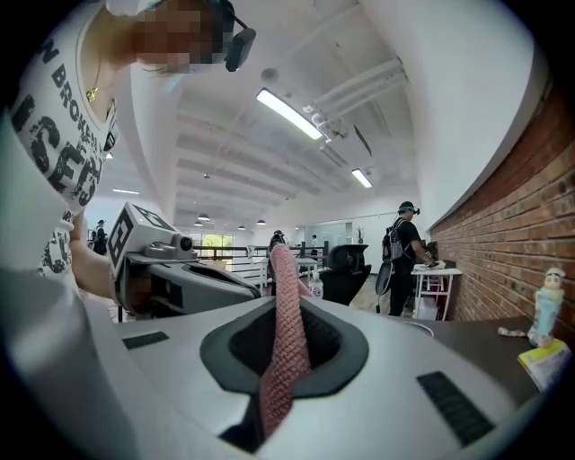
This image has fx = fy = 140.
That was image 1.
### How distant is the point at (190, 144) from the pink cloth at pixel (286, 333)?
Close to 4.05 meters.

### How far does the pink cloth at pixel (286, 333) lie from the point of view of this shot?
0.07 meters, roughly.

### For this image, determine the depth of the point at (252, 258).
I'd say 3.22 meters.

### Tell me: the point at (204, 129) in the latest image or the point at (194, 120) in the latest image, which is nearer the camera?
Closer: the point at (194, 120) in the latest image

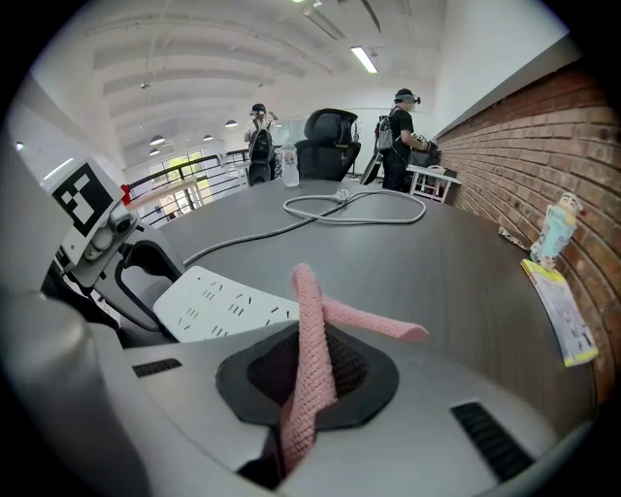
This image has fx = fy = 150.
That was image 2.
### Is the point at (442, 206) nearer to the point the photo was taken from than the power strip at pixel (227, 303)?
no

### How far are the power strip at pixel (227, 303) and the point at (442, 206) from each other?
About 0.66 meters.

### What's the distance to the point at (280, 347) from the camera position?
Close to 0.07 meters.

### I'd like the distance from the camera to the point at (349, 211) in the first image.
It's about 5.09 meters away.

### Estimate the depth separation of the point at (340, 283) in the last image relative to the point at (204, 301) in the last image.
Something like 0.05 meters.

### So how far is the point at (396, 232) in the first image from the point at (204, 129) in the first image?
roughly 3.95 meters

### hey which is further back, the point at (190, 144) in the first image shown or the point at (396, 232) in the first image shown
The point at (190, 144) in the first image shown is farther.

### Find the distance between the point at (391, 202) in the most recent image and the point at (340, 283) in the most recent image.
Approximately 0.37 meters.

